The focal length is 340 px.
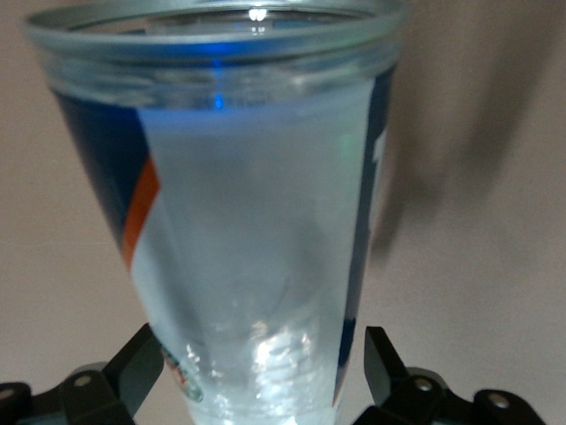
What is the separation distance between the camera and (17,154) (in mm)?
141

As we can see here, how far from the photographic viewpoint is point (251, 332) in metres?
0.093

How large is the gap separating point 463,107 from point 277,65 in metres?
0.074

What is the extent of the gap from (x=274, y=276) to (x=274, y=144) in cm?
3.3

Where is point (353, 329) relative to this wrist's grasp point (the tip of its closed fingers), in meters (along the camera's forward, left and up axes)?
(0.013, -0.045, 0.003)

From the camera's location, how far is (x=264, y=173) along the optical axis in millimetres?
74

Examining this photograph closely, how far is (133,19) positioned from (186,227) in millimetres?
74

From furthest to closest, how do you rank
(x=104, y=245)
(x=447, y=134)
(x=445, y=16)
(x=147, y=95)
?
(x=104, y=245) > (x=447, y=134) > (x=445, y=16) > (x=147, y=95)

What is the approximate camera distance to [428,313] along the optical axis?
0.187m

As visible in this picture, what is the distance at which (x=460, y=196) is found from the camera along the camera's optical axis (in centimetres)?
14.0

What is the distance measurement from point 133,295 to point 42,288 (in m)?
0.054

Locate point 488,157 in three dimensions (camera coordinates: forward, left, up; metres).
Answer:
(0.129, -0.077, 0.022)

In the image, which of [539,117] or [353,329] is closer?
[539,117]

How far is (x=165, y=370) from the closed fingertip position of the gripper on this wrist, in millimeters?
117

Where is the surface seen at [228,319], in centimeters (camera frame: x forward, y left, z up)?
(9.0, 1.5, -2.7)

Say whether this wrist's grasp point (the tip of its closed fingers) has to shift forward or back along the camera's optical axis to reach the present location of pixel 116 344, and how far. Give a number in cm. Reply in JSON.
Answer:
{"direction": "forward", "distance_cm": 6.1}

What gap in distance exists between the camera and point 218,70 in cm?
7.8

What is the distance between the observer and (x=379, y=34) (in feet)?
0.335

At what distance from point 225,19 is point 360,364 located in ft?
0.677

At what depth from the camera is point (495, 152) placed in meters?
0.127

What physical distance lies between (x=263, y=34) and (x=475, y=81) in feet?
0.249

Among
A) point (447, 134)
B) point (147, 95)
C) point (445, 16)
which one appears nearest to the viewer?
point (147, 95)

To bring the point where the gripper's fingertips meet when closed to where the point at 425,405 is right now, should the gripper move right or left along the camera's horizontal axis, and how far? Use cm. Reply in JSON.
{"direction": "right", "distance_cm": 4.9}

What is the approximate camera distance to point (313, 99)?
3.16 inches

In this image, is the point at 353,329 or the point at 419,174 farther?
the point at 353,329

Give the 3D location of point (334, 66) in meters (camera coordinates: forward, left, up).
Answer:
(0.092, -0.013, 0.040)
